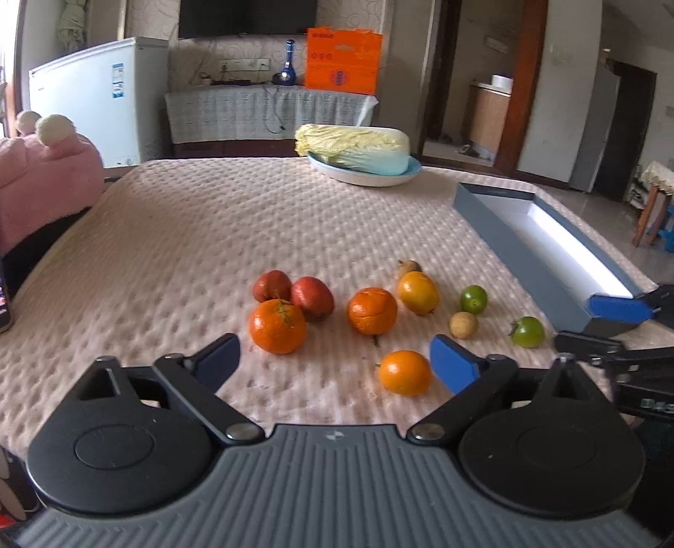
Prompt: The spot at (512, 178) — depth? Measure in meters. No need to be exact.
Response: Approximately 2.53 meters.

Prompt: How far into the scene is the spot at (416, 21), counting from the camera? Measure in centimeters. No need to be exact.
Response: Somewhere near 167 centimeters.

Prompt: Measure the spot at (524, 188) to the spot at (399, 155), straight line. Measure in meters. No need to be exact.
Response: Somewhere around 0.38 meters.

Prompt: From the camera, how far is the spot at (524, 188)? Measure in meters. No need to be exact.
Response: Looks like 0.64 meters.

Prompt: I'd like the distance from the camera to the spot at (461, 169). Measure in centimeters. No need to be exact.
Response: Depth: 249 centimeters.

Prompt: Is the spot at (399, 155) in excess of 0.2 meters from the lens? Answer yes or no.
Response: Yes.

